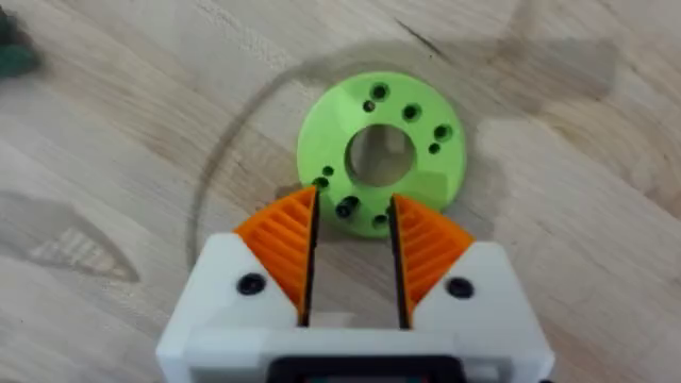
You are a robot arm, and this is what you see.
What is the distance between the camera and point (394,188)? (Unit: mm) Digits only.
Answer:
204
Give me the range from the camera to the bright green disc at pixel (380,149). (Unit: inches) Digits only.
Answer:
8.6
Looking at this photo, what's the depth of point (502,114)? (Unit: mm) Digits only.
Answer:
211
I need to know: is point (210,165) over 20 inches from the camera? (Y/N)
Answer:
N
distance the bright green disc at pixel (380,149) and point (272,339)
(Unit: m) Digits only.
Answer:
0.130
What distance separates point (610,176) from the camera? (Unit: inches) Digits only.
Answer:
8.5
